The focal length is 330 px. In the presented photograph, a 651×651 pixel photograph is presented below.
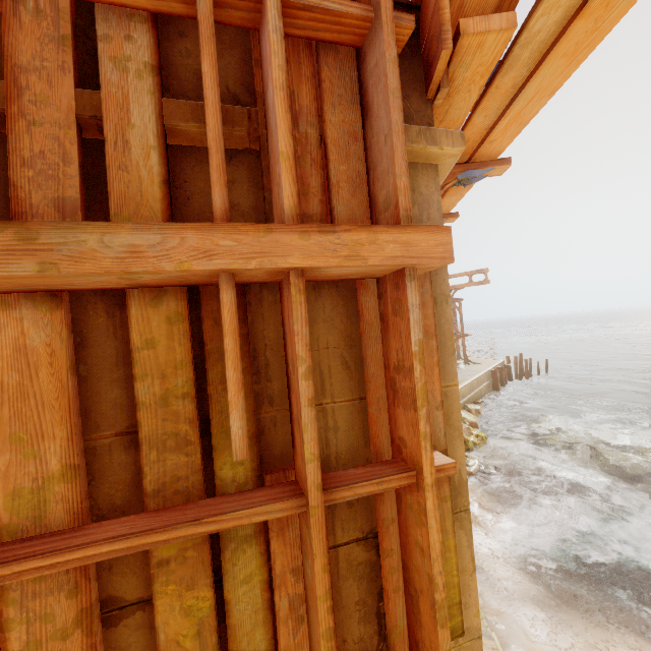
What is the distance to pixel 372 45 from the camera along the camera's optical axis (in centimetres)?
126

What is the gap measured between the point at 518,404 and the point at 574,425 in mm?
6041

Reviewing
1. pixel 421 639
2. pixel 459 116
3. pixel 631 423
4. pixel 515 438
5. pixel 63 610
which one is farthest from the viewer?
pixel 631 423

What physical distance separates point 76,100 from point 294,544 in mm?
1773

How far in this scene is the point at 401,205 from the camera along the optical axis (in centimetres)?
117

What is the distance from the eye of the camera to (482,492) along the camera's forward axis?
9289 millimetres

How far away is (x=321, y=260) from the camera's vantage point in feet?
3.38

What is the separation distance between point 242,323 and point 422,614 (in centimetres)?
130

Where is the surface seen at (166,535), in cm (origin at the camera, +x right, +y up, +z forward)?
(-47, -62, 97)

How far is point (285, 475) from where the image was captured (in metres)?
1.25

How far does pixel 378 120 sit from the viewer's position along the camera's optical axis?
126 centimetres

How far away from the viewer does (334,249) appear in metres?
1.04

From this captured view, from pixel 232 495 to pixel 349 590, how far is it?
76 centimetres

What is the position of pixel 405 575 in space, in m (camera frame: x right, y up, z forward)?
(0.33, -1.03, 1.35)

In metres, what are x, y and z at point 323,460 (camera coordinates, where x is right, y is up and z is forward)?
(-0.01, -0.58, 1.41)

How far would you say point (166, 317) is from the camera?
3.80 feet

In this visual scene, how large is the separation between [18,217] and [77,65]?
0.59 meters

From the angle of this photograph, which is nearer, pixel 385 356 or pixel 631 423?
pixel 385 356

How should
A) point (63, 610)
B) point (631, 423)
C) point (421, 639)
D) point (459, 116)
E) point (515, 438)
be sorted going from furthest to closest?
1. point (631, 423)
2. point (515, 438)
3. point (459, 116)
4. point (421, 639)
5. point (63, 610)

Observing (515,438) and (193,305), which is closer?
(193,305)

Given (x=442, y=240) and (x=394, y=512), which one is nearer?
(x=442, y=240)

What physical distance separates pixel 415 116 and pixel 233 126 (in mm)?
919

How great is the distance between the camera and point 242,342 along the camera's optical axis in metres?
1.23
